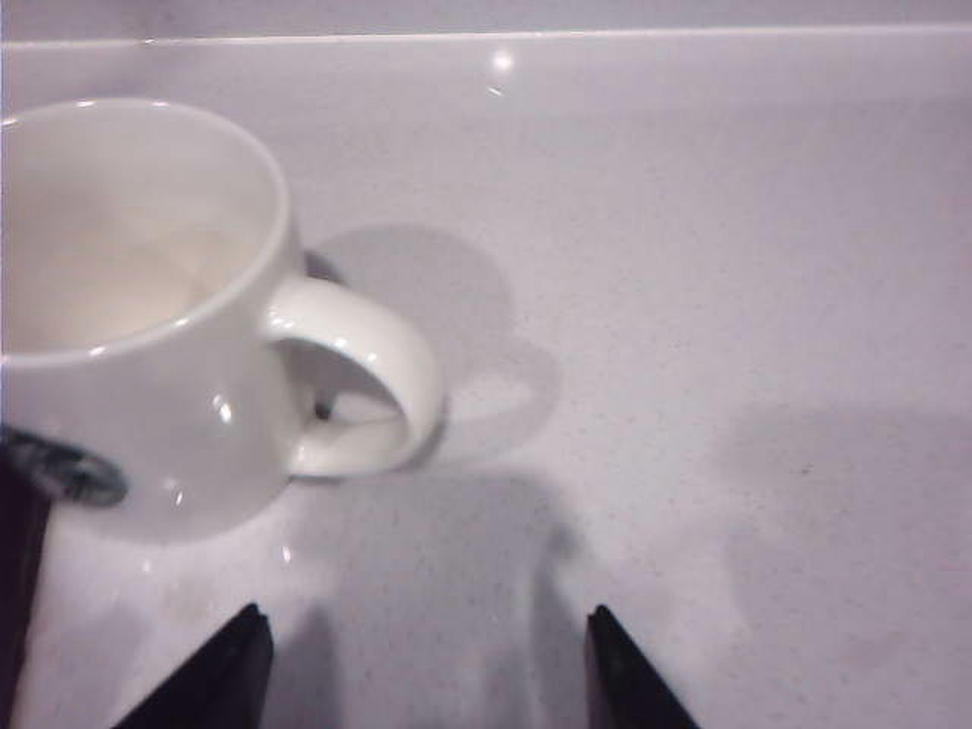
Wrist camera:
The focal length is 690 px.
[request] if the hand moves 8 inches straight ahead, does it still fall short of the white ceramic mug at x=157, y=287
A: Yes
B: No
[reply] B
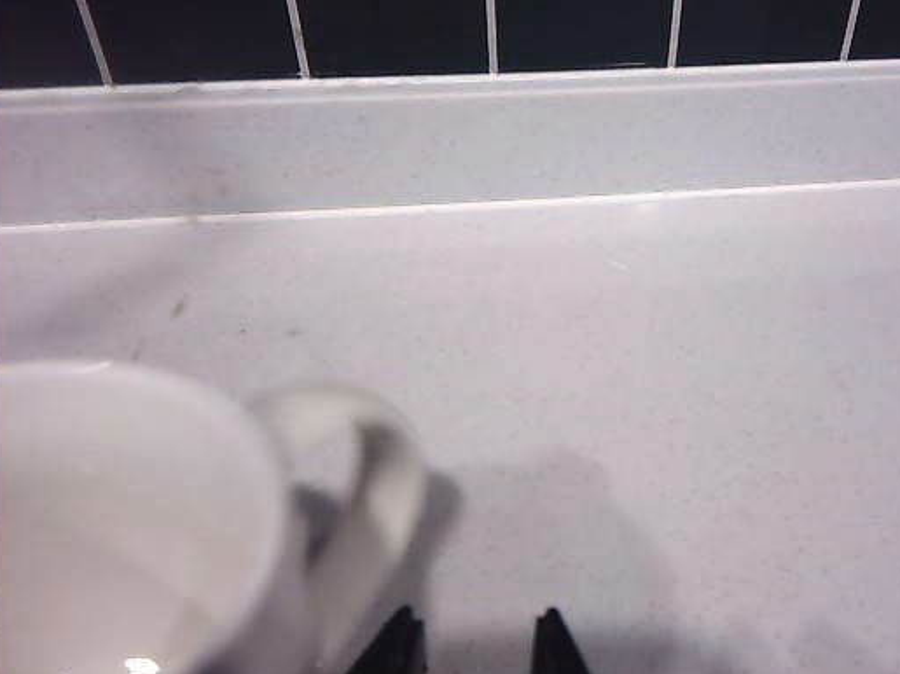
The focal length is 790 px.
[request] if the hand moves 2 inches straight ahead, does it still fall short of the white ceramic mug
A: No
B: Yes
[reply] A
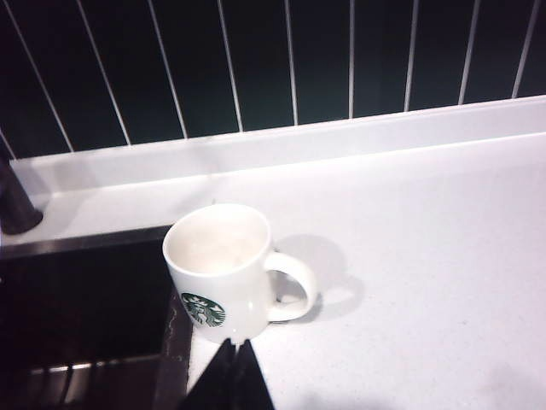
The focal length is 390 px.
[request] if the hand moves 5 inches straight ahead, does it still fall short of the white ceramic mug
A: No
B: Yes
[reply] B
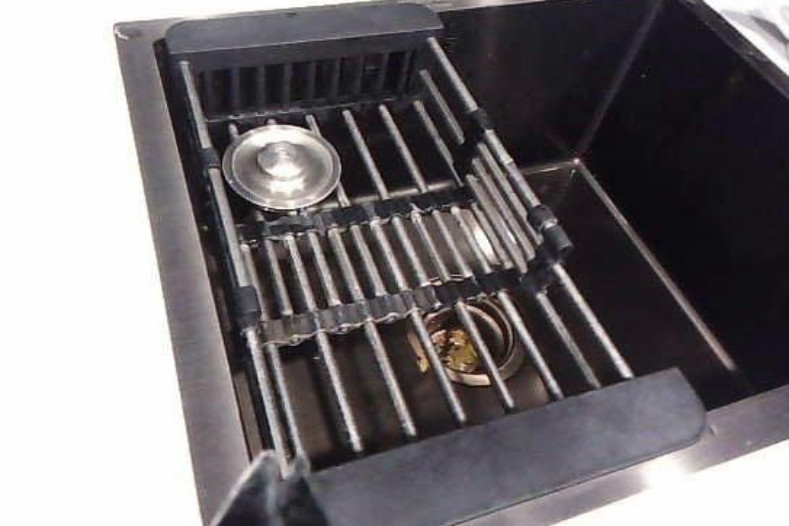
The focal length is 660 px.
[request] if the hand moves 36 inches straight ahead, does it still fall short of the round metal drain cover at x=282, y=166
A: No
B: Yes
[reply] A
